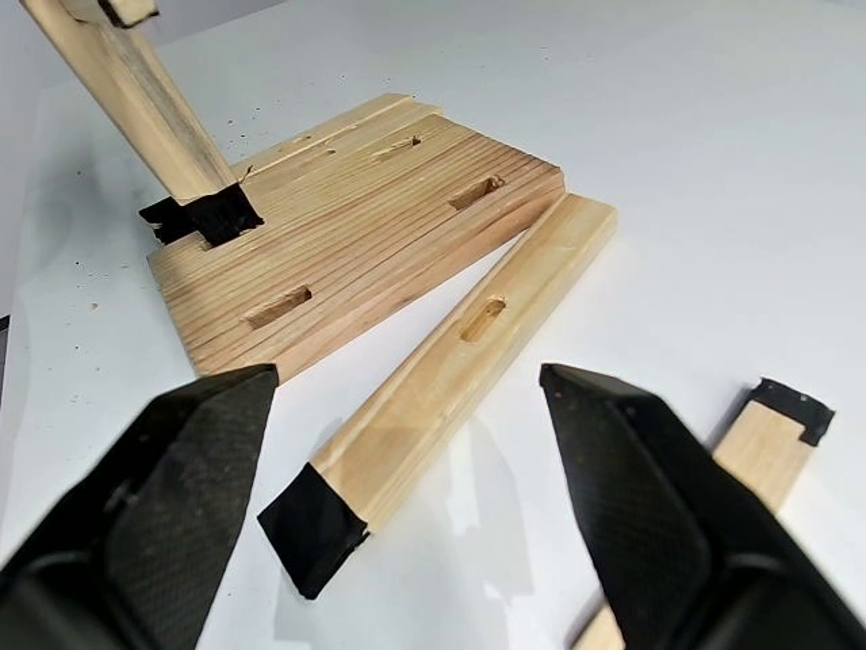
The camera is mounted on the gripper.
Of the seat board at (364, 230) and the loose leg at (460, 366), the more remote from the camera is the seat board.
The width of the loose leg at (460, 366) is 3.5 centimetres.
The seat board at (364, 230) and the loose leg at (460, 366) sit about 10.8 centimetres from each other.
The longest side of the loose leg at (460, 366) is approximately 22.3 centimetres.
